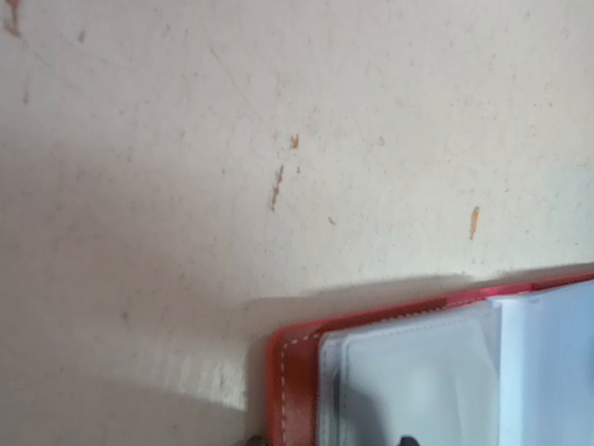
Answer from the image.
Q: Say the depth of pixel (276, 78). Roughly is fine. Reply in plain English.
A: Estimated at 10 centimetres.
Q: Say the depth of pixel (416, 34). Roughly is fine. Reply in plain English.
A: Estimated at 11 centimetres.
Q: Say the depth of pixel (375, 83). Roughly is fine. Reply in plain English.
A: Estimated at 11 centimetres.
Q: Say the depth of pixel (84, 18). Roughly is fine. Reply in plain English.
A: Estimated at 8 centimetres.
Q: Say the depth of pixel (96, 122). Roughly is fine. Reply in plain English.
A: Estimated at 8 centimetres.
